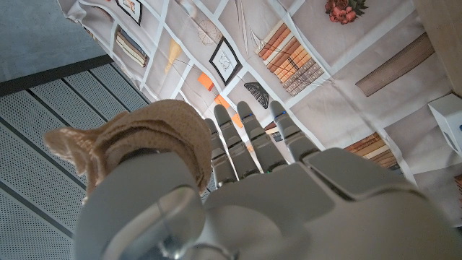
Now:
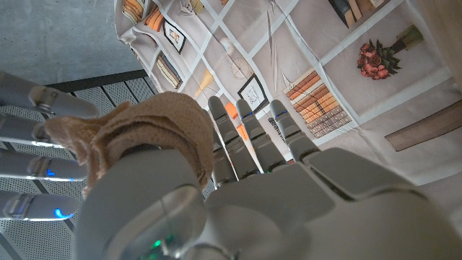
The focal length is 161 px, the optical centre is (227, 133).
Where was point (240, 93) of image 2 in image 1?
[211, 61]
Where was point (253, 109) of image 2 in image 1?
[227, 76]
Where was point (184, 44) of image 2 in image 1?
[142, 12]
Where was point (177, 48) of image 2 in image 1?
[136, 19]
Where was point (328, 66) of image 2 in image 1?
[297, 16]
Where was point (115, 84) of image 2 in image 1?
[78, 74]
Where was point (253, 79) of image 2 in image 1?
[223, 42]
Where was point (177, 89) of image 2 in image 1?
[145, 68]
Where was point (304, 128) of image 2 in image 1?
[280, 88]
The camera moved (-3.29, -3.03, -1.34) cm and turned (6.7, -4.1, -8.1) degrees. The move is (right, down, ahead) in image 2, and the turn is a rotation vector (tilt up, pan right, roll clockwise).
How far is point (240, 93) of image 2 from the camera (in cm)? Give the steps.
Match in image 1: (211, 61)
Lens distortion: small, but non-square pixels can throw off triangulation
Estimated depth ≈ 61.8 cm
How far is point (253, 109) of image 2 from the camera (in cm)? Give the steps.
Match in image 1: (227, 76)
Lens distortion: small, but non-square pixels can throw off triangulation
Estimated depth ≈ 59.9 cm
